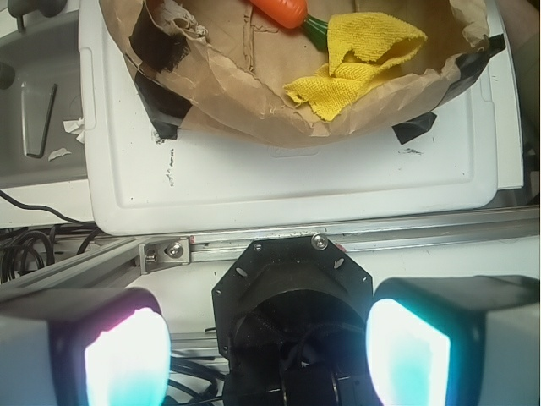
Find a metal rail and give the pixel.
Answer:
(339,241)

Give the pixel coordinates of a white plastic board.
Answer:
(296, 178)

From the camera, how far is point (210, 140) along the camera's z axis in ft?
0.971
